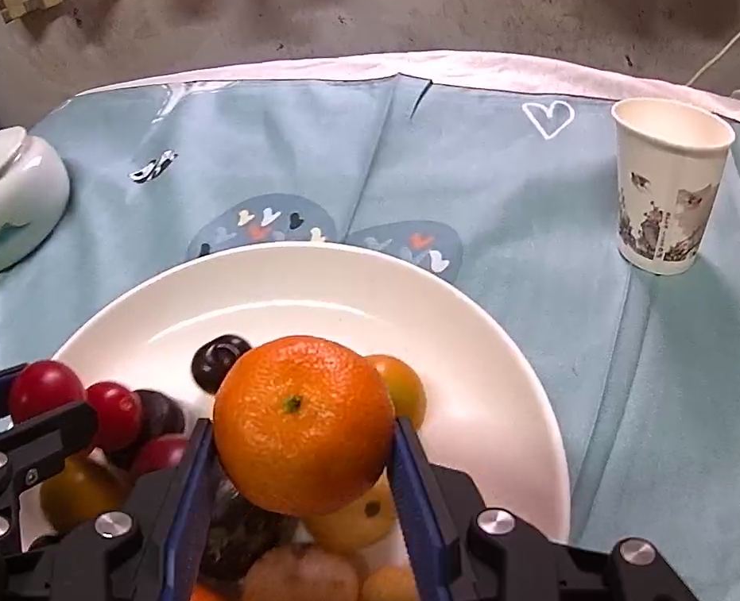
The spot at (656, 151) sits 19.9 cm from the camera.
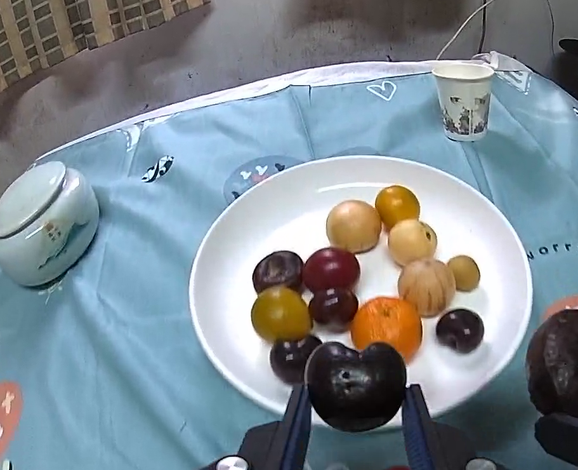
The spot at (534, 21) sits 93.3 cm from the camera.
